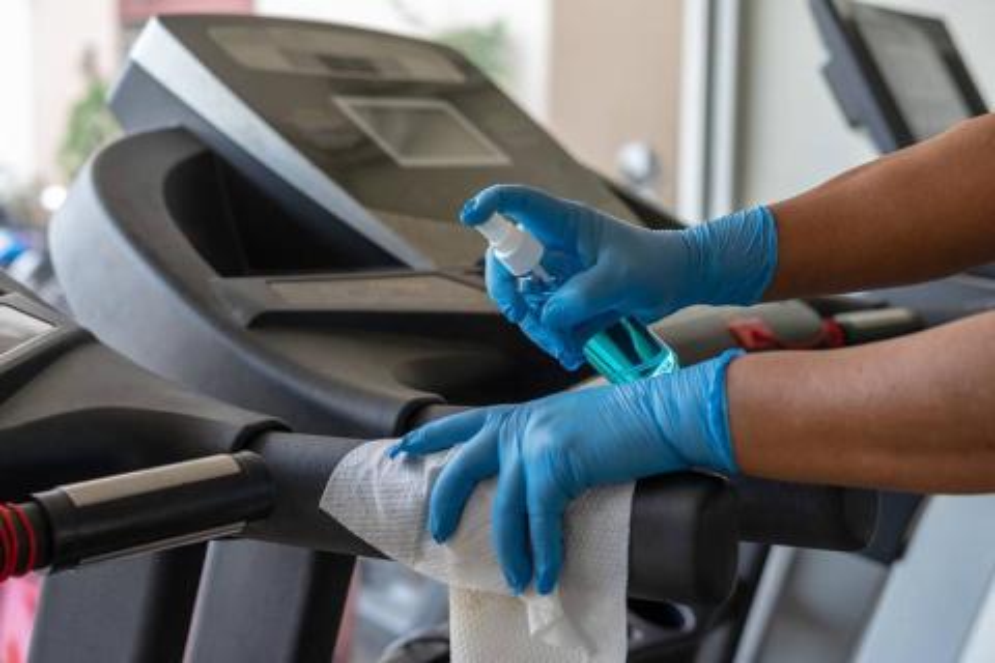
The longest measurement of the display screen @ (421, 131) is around 0.18 m.
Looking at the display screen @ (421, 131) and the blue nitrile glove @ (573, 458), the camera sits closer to the blue nitrile glove.
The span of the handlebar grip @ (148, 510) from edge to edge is 0.05 m.
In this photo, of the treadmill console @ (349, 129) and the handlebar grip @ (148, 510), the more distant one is the treadmill console.
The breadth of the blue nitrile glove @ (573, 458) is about 0.11 m.
